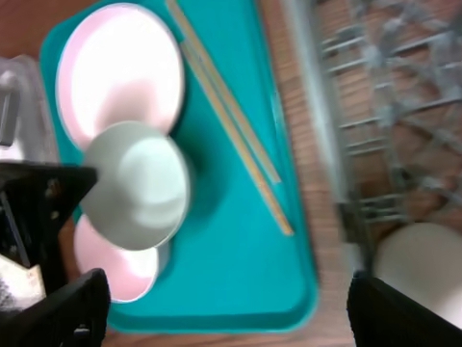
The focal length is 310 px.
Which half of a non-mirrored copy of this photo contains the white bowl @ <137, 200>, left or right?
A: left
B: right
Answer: A
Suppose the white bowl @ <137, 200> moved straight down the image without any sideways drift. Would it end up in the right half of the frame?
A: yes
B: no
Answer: B
